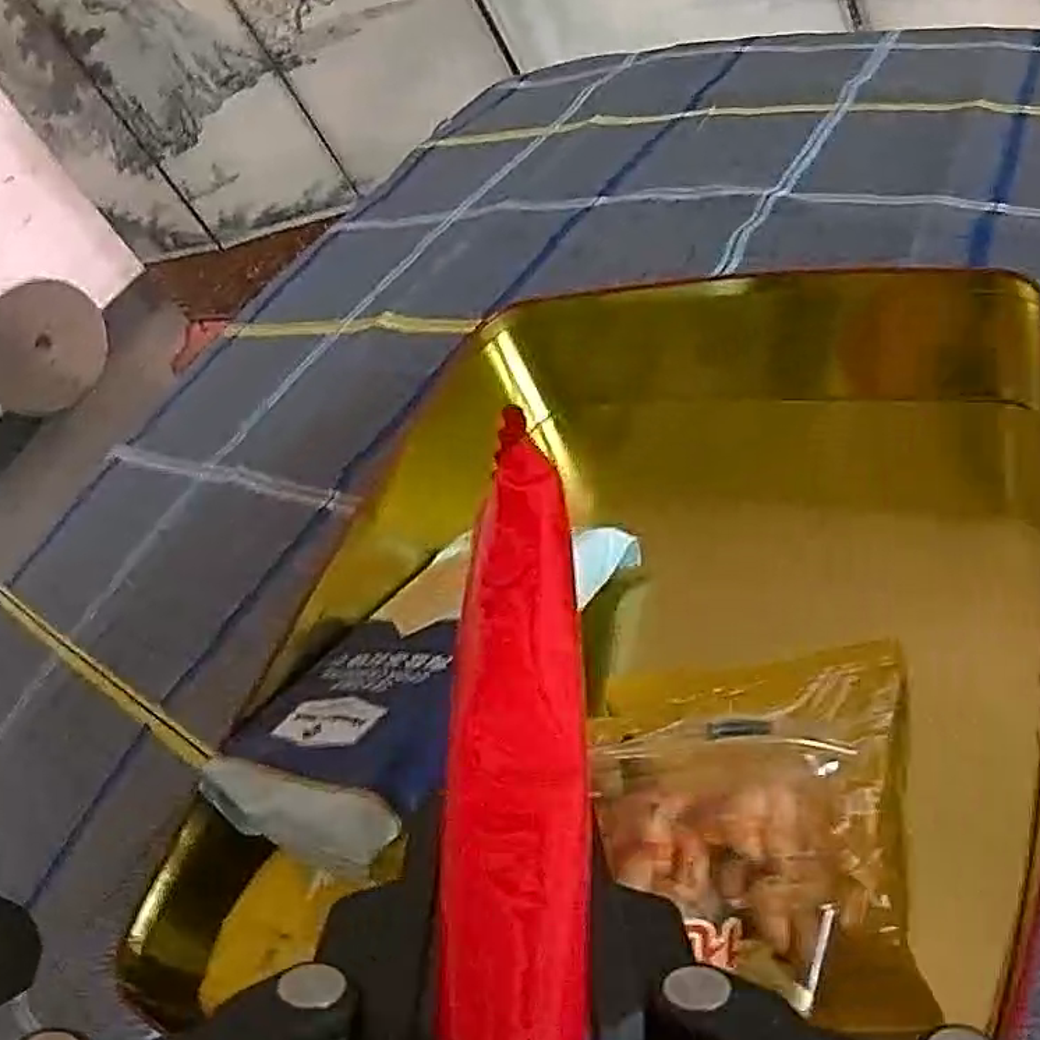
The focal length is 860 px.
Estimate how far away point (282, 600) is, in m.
0.306
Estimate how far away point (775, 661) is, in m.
0.198
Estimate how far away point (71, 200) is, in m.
2.510
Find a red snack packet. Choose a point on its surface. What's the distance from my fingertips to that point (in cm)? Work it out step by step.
Where the fingertips would meet: pixel (504, 829), depth ≈ 12.9 cm
Red snack packet: pixel (517, 789), depth ≈ 9.0 cm
Forward = object depth - fingertip depth = 9.0 - 12.9 = -3.9 cm
Right of the fingertips ≈ 0.1 cm
Down from the fingertips ≈ -1.6 cm
Distance = sqrt(forward^2 + right^2 + down^2) = sqrt((-3.9)^2 + 0.1^2 + (-1.6)^2) = 4.2 cm
